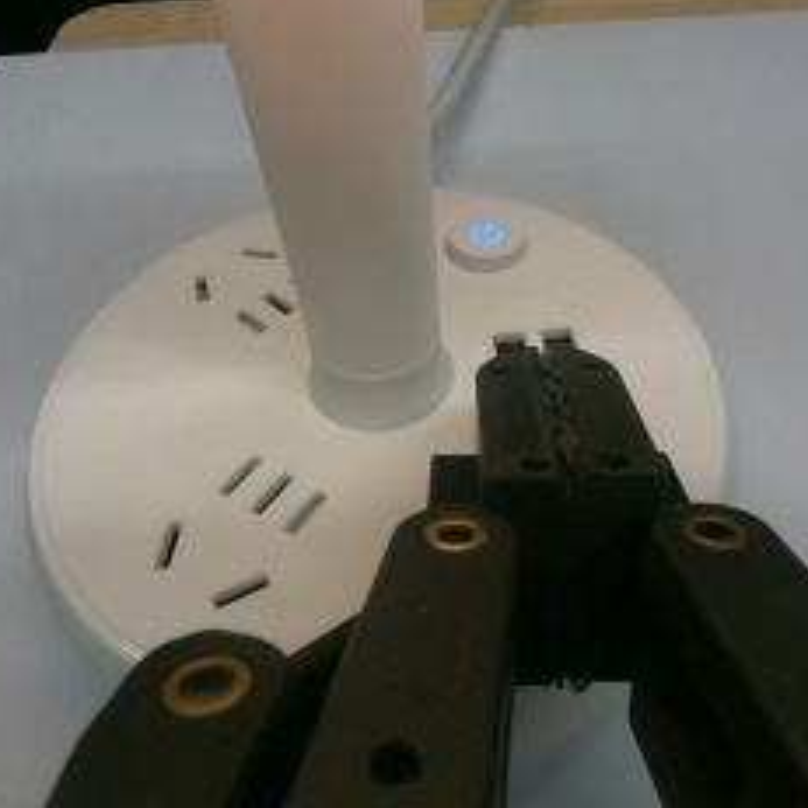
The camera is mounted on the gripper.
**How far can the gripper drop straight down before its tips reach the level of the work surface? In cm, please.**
The tips are 3.8 centimeters up.

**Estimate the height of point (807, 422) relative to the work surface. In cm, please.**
Its height is 0.0 centimeters.

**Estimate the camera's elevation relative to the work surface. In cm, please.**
The camera is at 12.8 centimeters.

